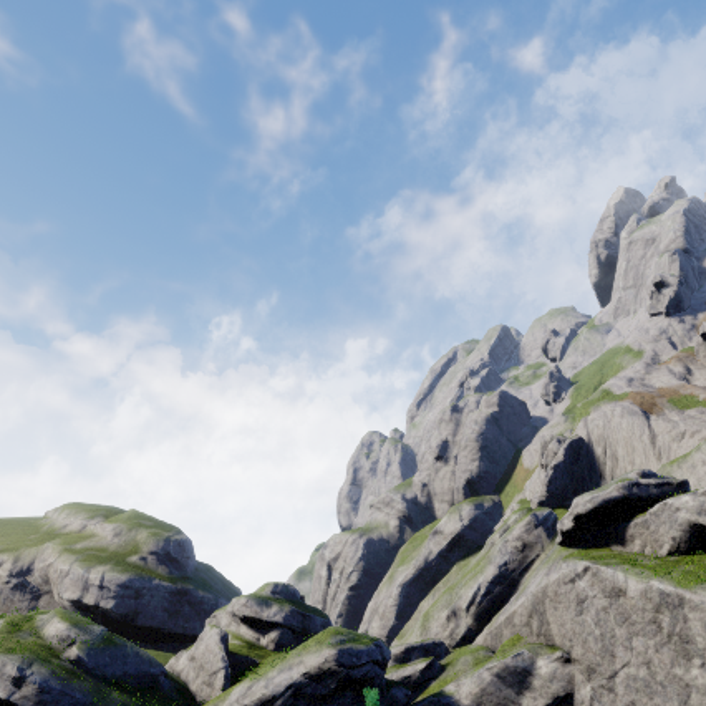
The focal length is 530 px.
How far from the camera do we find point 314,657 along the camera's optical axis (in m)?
30.5

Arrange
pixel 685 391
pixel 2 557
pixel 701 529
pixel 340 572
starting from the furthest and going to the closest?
pixel 340 572
pixel 685 391
pixel 2 557
pixel 701 529

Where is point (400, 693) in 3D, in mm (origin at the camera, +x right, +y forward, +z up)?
(3091, 31980, -22263)

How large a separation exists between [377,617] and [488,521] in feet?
64.5

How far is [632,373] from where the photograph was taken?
247ft

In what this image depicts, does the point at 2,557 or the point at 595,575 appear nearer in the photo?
the point at 595,575

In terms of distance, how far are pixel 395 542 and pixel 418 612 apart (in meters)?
14.6

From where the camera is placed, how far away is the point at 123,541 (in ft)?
201

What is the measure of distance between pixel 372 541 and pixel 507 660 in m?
41.6

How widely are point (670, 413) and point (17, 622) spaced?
65.4 meters

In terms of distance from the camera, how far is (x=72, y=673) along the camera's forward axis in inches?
1184

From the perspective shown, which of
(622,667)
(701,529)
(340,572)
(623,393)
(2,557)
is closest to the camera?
(622,667)

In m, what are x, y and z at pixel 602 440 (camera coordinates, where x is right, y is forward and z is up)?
(30.45, 62.29, -10.87)

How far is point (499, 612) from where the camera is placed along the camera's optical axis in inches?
1668

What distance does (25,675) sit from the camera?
28.9 meters

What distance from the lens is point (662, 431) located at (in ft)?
188

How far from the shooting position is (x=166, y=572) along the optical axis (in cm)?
5777

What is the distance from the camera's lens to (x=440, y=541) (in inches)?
2655

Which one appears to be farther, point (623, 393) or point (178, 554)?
point (623, 393)

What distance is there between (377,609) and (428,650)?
2644 cm

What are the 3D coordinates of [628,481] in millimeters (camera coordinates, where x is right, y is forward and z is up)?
(20414, 37310, -9626)

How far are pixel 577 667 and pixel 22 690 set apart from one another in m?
33.7

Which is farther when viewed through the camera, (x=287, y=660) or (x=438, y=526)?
(x=438, y=526)
